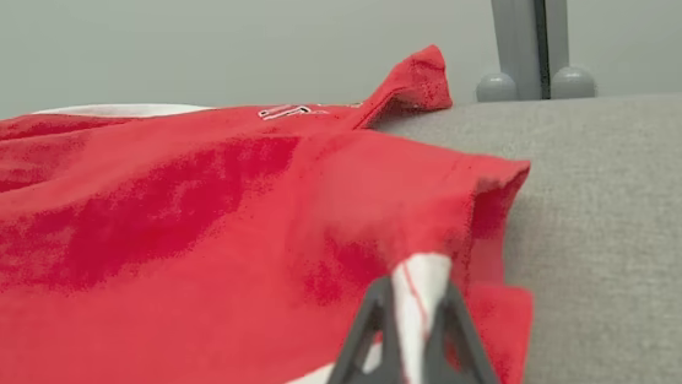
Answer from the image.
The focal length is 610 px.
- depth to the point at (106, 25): 72.2 centimetres
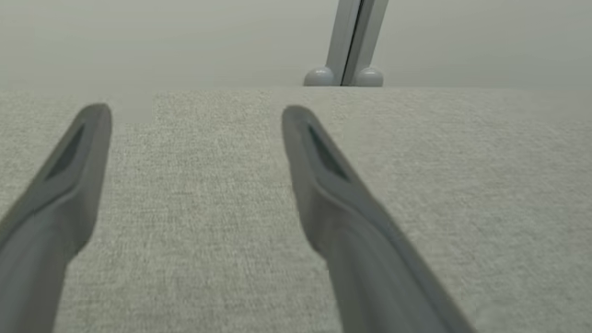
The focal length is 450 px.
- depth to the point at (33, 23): 48.8 centimetres
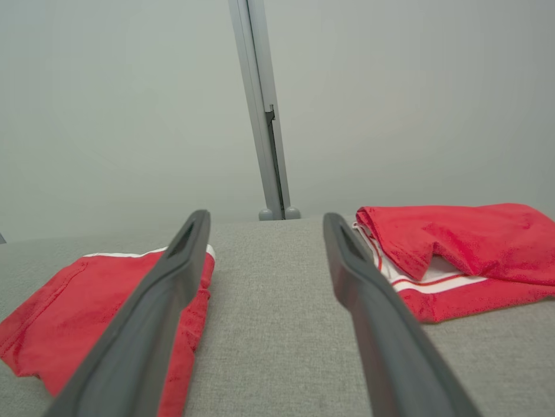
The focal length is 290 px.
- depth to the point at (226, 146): 69.6 centimetres
